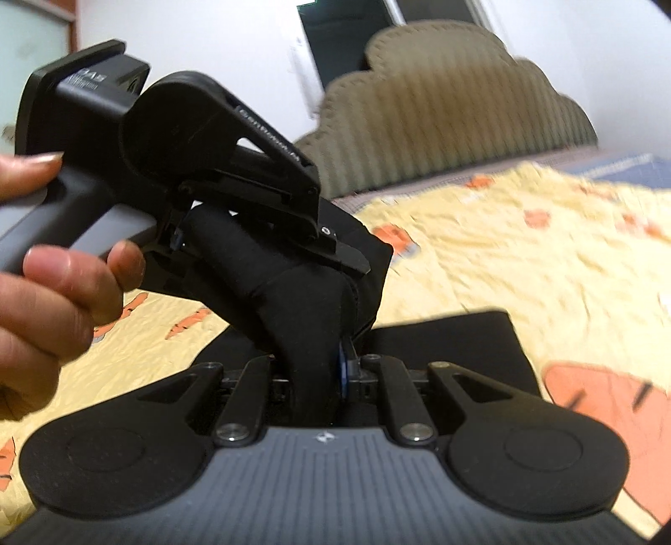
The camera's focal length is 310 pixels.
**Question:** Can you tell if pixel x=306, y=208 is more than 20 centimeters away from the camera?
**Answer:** no

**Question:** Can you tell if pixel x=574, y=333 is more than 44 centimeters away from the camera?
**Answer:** no

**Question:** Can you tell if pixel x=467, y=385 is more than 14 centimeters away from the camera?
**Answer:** no

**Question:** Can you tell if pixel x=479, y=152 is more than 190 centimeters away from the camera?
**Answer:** no

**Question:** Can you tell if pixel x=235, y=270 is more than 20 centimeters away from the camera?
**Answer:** no

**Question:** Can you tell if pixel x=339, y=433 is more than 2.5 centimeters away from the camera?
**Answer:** yes

